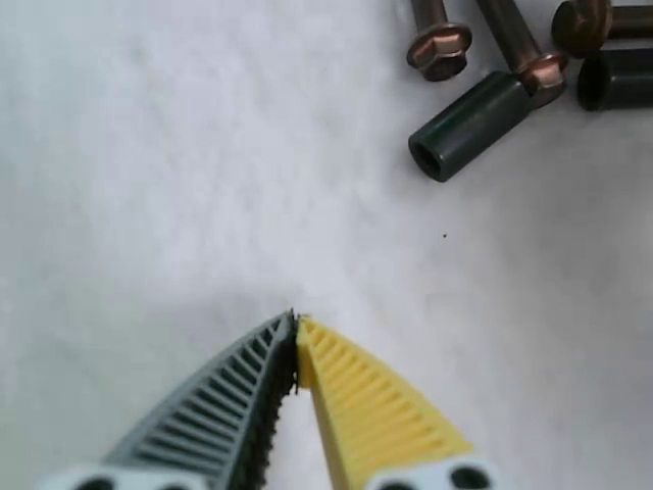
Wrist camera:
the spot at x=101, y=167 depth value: 18.5 centimeters
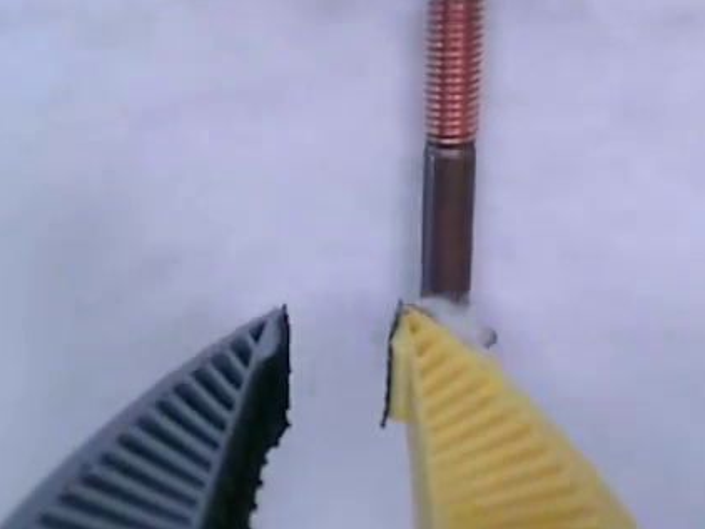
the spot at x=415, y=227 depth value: 17.8 centimeters
